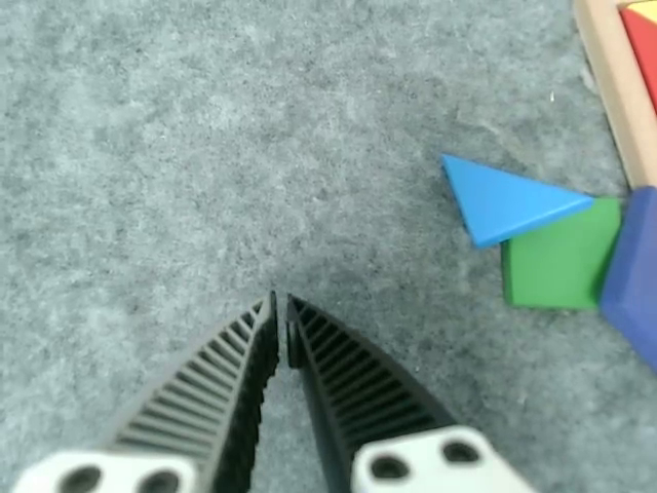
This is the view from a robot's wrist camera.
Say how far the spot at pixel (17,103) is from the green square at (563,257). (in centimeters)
18.1 cm
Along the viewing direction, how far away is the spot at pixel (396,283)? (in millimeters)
143 mm
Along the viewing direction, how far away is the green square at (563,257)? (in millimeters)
138 mm
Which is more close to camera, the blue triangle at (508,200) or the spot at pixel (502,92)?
the blue triangle at (508,200)
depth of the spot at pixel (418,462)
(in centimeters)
7.1 cm
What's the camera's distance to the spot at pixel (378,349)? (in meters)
0.103 m
